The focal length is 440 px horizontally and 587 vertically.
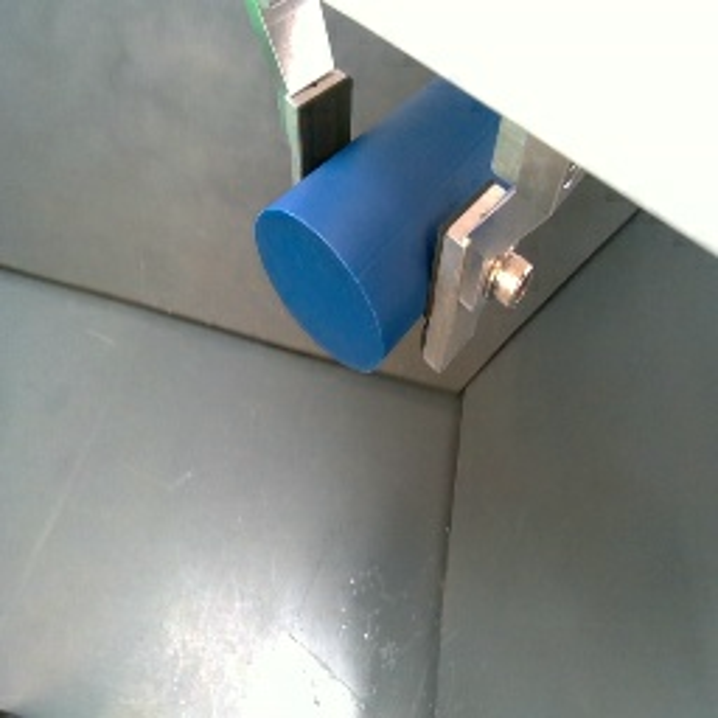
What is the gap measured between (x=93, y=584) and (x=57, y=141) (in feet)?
0.834

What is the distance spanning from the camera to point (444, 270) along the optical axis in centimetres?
11.3

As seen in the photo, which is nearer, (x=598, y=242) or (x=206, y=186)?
(x=598, y=242)

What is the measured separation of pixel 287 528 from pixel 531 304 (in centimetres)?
19.3

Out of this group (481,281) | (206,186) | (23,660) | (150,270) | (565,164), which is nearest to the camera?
(565,164)

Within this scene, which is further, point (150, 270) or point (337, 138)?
point (150, 270)

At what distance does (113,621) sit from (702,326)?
1.095 feet

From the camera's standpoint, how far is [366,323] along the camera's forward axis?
118mm

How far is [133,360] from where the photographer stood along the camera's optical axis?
0.334 m

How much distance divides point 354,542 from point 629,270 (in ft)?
0.661

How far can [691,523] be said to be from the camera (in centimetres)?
17.9

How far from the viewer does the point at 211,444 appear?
303 millimetres

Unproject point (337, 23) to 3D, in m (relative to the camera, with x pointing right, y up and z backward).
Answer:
(-0.008, 0.165, -0.284)

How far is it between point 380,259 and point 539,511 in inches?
6.57

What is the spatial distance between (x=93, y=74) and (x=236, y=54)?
4.56 inches

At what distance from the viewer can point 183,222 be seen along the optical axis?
0.330 m

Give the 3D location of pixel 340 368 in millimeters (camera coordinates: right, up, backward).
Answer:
(-7, -4, -330)

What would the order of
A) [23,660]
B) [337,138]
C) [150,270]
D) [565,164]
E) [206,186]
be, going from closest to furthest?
1. [565,164]
2. [337,138]
3. [23,660]
4. [206,186]
5. [150,270]

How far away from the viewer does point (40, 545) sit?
0.273 meters

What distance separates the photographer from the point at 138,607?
25.7cm

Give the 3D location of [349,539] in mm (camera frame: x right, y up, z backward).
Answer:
(-1, -83, -274)

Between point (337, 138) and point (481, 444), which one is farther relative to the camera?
point (481, 444)

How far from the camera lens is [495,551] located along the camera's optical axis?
24.0cm
